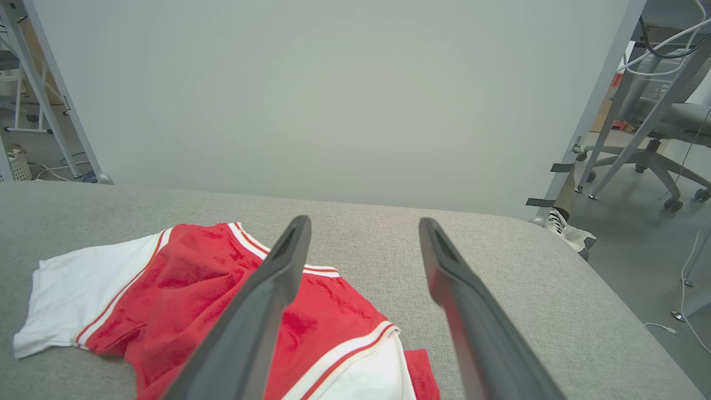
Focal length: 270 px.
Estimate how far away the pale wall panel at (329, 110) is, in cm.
62.0
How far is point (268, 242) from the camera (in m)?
0.343
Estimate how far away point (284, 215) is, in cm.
40.7
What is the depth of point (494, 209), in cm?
67.5
